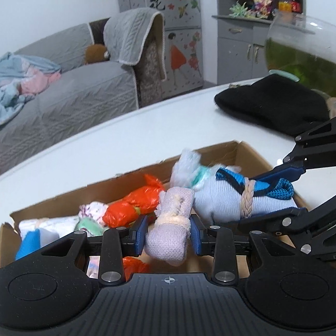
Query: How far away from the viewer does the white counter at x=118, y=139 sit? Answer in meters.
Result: approximately 0.337 meters
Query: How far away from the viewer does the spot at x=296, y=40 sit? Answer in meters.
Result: approximately 0.315 meters
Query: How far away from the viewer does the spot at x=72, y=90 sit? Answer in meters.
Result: approximately 0.869 meters
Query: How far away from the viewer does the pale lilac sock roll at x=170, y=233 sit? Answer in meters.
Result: approximately 0.127 meters
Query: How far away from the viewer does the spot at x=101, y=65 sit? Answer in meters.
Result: approximately 1.065 meters
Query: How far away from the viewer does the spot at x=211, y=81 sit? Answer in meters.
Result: approximately 1.482 meters
